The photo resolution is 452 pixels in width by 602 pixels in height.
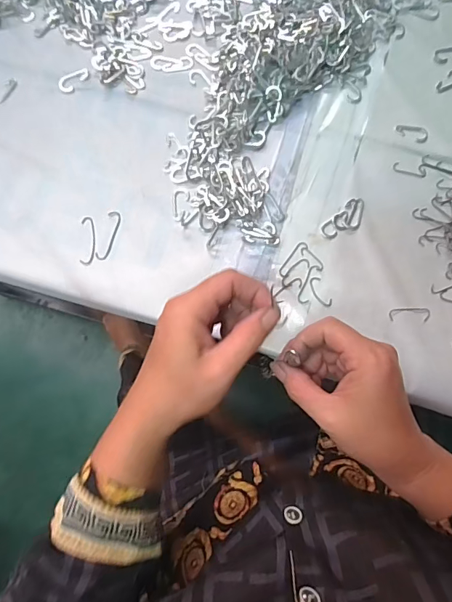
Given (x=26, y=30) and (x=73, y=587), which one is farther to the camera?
(x=26, y=30)

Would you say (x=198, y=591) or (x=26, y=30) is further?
(x=26, y=30)

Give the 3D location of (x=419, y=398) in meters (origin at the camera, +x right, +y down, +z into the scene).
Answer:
(0.191, 0.095, 0.399)

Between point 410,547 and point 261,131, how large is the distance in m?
0.40

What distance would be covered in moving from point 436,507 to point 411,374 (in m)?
0.16

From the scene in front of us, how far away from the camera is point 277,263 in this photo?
1.399 feet

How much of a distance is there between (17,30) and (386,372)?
1.876 ft

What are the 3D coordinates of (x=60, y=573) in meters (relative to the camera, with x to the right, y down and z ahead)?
(-0.101, 0.167, 0.266)

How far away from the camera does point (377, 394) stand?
25.9 centimetres

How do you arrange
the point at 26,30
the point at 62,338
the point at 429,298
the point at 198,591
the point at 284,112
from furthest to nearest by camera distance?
the point at 62,338
the point at 26,30
the point at 284,112
the point at 429,298
the point at 198,591

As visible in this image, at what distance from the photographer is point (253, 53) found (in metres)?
0.46

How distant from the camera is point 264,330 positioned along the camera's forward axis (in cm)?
27.1

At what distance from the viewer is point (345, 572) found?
0.25 metres

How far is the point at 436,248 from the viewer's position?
42.2cm

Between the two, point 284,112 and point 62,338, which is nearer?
point 284,112

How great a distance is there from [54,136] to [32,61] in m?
0.11

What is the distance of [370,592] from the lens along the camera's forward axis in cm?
23.5

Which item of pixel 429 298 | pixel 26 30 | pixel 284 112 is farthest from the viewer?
pixel 26 30

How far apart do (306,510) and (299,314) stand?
0.586 feet

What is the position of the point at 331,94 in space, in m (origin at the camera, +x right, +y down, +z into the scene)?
(0.122, -0.238, 0.465)

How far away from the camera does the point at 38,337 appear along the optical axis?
124.5 centimetres

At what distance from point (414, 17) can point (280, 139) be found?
23.7cm

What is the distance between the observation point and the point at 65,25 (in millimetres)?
500
